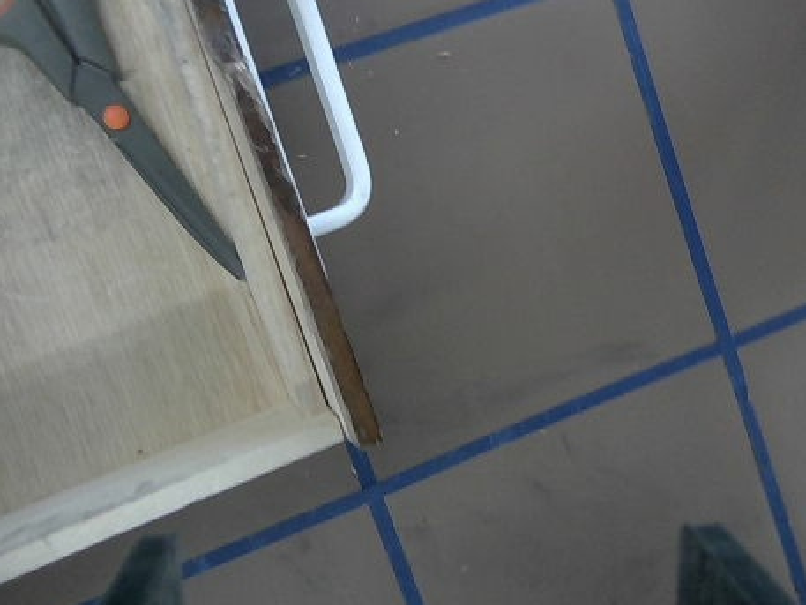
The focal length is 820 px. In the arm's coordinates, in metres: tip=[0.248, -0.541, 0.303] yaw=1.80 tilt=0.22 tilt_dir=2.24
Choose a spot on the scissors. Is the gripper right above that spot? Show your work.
Scissors: at (44, 14)
Spot straight below the gripper: (325, 409)
Offset right in the picture ≈ -0.100 m
Offset up in the picture ≈ 0.149 m
Picture right, in the arm's axes = (cos(yaw), sin(yaw)) = (cos(1.80), sin(1.80)) = (-0.227, 0.974)
Picture up, in the arm's axes = (-sin(yaw), cos(yaw)) = (-0.974, -0.227)
Move = offset right × picture right + offset up × picture up = -0.100 × (-0.227, 0.974) + 0.149 × (-0.974, -0.227) = (-0.122, -0.131) m
Target = tip + move = (0.248, -0.541) + (-0.122, -0.131) = (0.126, -0.672) m
Distance to move = √((-0.122)² + (-0.131)²) = 0.179 m
Lined up (within 0.02 m)? 0.179 ≥ 0.02, so no
